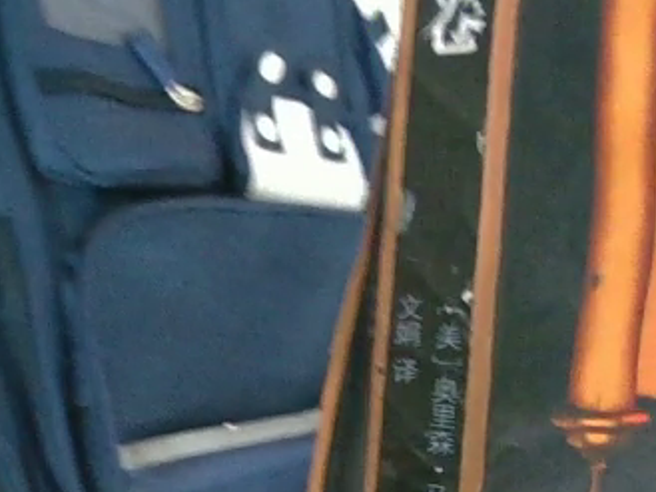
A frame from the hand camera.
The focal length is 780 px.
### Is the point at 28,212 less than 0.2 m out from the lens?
No

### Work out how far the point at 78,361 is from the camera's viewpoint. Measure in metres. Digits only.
0.284

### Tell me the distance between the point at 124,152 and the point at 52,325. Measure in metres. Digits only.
0.087

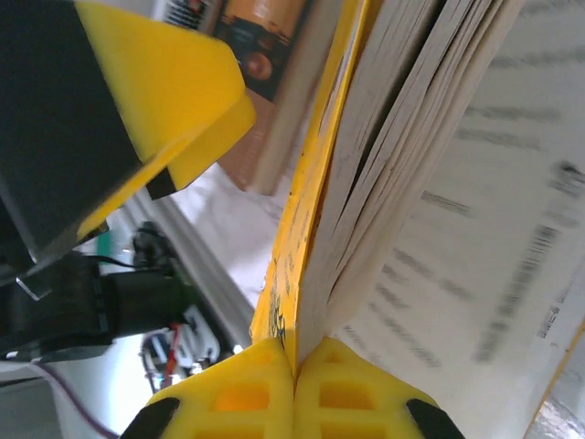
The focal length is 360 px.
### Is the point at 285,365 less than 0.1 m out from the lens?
Yes

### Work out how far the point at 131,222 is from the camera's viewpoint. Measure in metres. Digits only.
0.474

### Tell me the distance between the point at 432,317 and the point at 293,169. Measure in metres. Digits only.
0.134

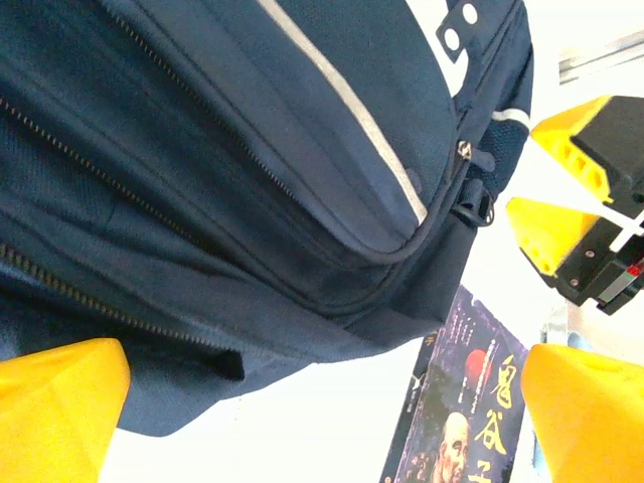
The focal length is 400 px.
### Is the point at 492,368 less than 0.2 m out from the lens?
No

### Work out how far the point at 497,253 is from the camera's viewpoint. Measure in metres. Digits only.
0.419

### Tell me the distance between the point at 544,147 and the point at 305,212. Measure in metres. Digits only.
0.159

